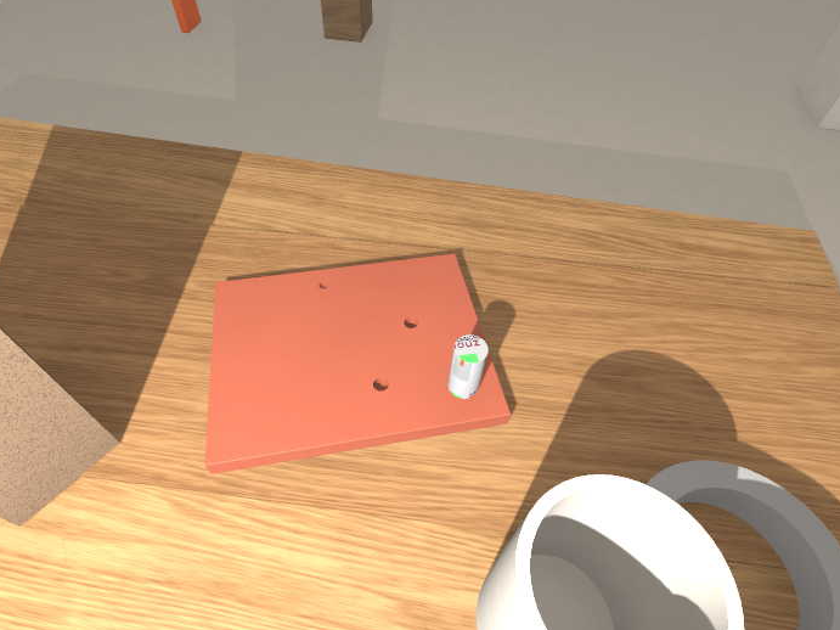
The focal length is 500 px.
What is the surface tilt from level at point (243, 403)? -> ~0°.
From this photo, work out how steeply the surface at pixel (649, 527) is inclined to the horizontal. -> ~90°.
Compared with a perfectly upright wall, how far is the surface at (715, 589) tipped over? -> ~1°.
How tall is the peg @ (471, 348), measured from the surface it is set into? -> ~0.039 m.
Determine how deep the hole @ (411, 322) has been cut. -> ~0.007 m.
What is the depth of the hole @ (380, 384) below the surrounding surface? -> ~0.006 m.
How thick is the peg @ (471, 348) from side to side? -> ~0.019 m.
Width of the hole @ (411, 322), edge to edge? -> ~0.009 m.
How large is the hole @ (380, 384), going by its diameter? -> ~0.010 m.
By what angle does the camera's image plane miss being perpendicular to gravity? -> ~38°.
